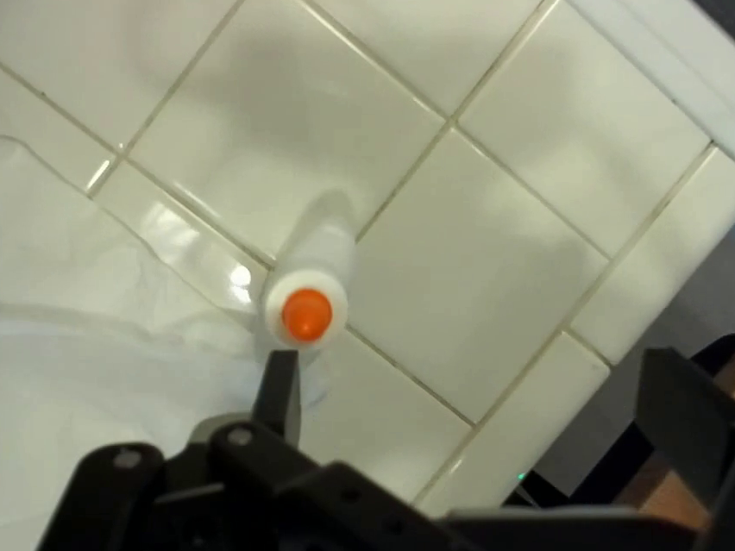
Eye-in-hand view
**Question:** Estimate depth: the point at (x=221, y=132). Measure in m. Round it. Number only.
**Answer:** 0.30

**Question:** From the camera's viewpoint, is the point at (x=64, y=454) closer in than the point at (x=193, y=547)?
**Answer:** No

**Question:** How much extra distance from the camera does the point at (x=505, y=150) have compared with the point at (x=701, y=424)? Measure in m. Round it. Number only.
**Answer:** 0.19

